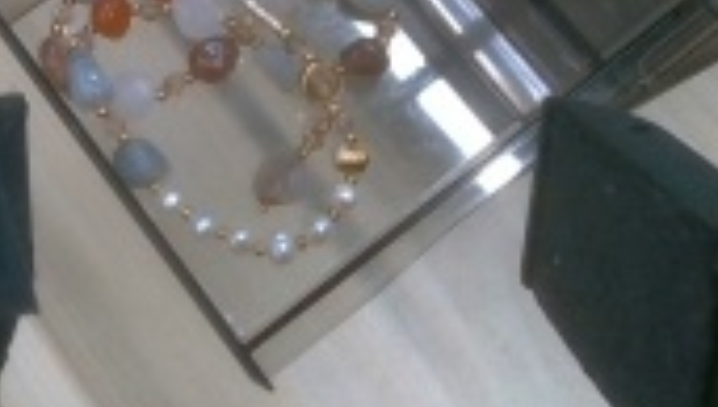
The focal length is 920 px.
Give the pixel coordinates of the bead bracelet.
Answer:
(233, 73)

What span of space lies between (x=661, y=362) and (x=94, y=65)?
104mm

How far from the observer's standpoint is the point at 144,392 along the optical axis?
0.709ft

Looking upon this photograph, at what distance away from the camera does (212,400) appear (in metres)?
0.219

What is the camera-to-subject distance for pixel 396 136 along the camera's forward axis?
16.2 cm

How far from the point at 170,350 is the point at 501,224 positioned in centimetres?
8.8

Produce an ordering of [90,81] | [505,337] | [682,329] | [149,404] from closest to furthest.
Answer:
[682,329] → [90,81] → [149,404] → [505,337]

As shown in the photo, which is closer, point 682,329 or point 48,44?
point 682,329

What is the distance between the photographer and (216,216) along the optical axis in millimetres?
153

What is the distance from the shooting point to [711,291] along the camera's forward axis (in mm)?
77

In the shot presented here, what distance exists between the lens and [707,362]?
0.258ft

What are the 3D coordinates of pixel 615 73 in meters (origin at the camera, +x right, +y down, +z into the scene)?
(0.041, -0.022, 0.159)

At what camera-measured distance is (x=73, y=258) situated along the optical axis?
0.217 m

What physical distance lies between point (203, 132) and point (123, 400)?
8.8 cm

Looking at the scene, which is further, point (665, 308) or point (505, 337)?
point (505, 337)

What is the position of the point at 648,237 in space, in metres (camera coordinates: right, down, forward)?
(0.024, 0.003, 0.086)

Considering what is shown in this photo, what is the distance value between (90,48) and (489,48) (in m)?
0.071

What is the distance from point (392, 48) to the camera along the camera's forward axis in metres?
0.164
